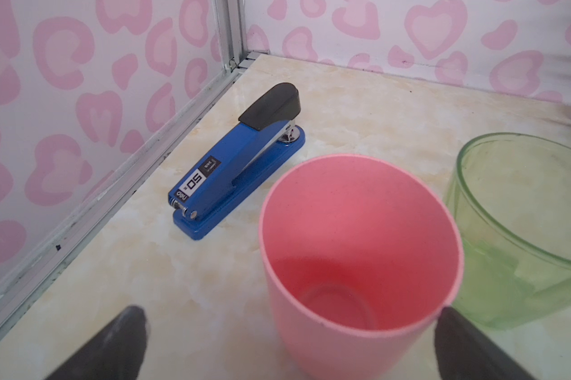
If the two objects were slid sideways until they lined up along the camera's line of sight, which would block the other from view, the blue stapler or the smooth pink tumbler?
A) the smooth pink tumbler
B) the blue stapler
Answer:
A) the smooth pink tumbler
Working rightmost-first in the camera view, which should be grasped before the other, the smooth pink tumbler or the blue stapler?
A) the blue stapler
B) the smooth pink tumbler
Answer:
B) the smooth pink tumbler
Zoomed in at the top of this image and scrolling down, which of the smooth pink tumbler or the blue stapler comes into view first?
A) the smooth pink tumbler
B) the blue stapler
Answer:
B) the blue stapler
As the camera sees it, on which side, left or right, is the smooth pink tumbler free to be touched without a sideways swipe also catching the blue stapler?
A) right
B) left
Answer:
A) right
